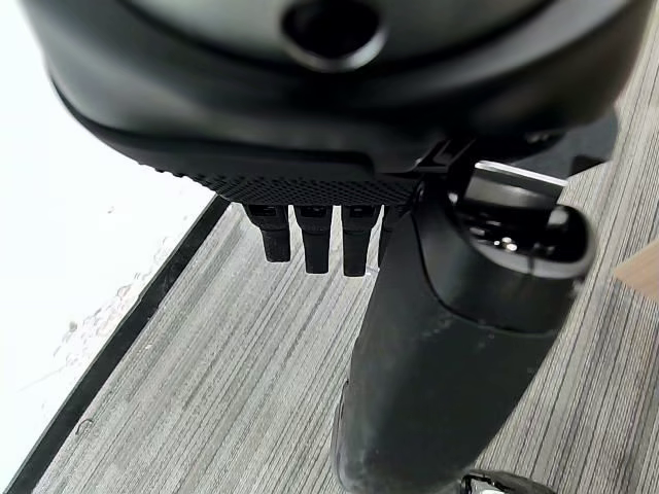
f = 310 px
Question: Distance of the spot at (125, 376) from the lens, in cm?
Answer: about 59.3 cm

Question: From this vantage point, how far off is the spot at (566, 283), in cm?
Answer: about 4.8 cm

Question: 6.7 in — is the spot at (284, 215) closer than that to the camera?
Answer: yes

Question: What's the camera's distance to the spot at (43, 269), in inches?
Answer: about 18.1 in

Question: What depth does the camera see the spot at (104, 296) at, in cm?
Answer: about 55.5 cm

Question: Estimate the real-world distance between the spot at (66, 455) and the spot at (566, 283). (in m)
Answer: about 0.819 m

